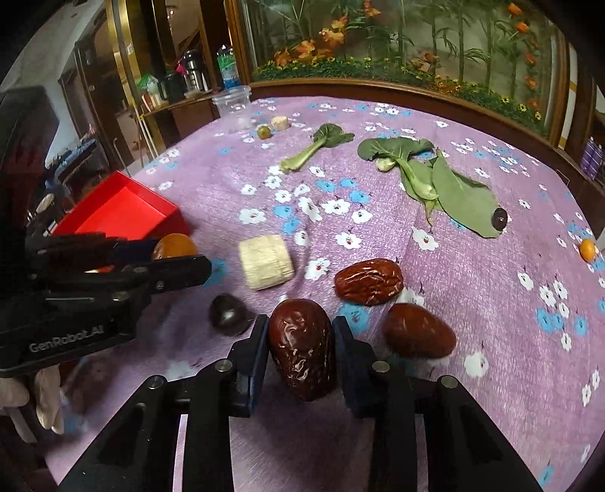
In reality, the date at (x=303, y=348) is 0.03 m wide.
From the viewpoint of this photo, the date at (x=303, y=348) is 0.10 m away.
